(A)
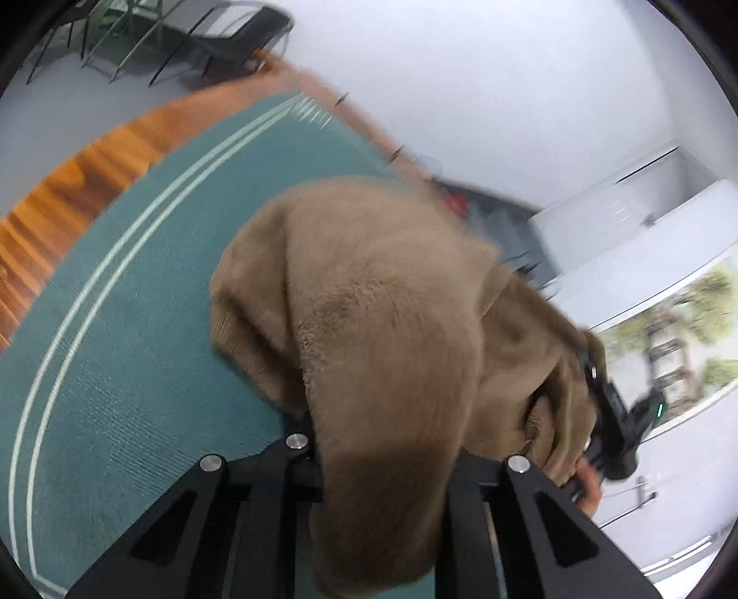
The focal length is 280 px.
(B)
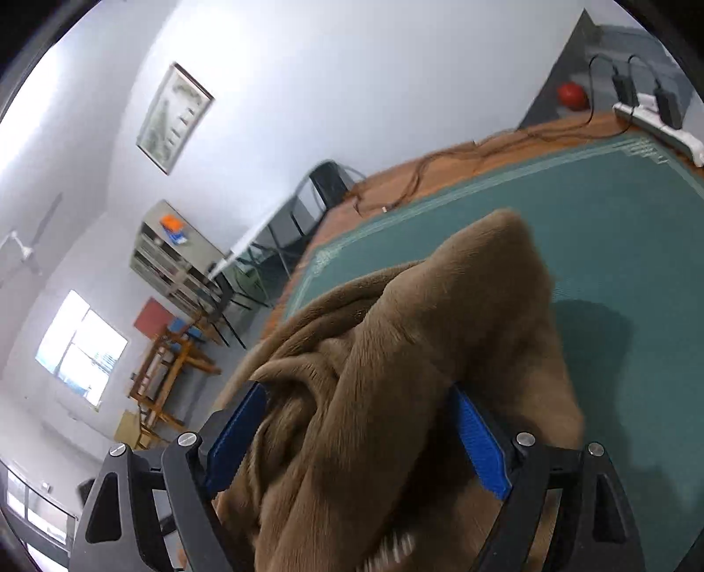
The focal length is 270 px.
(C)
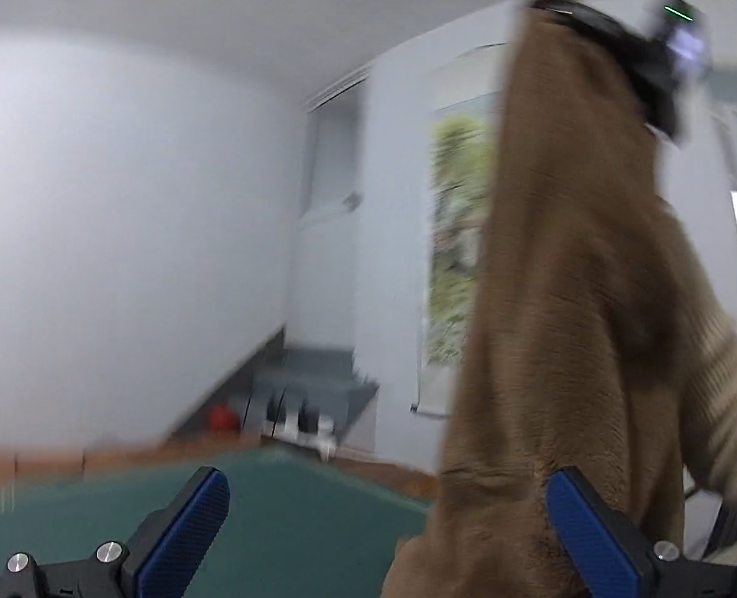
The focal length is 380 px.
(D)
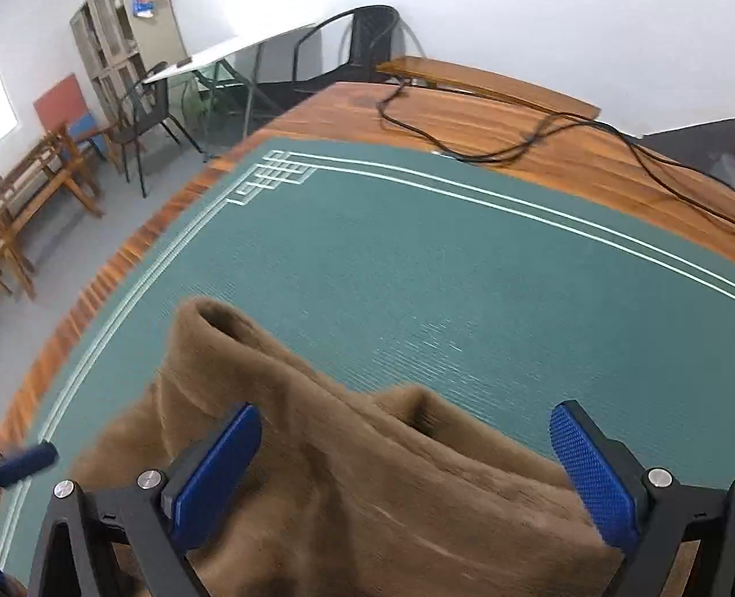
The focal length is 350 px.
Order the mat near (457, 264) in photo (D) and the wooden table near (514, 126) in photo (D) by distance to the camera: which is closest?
mat
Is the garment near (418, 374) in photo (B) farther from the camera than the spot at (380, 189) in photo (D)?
Nope
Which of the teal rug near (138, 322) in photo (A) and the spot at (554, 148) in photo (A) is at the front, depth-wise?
teal rug near (138, 322) in photo (A)
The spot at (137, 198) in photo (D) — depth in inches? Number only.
74.2
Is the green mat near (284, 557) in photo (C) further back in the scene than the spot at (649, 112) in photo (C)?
Yep
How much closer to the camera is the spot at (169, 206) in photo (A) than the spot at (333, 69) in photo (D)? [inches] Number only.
55.9
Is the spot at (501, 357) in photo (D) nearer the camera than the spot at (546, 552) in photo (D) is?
Nope
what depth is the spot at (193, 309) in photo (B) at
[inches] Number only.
134.1
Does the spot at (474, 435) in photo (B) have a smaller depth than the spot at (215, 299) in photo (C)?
Yep
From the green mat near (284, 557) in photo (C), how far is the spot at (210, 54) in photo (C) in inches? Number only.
110.4
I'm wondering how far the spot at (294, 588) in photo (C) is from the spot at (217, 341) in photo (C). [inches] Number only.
84.2
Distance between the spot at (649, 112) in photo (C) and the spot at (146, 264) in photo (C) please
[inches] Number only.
90.4
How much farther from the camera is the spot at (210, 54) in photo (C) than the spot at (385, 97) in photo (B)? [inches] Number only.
27.7
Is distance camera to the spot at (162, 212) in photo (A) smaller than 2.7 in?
Nope
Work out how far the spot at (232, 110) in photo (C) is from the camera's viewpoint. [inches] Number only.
92.9
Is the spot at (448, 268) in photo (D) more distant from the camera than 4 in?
Yep
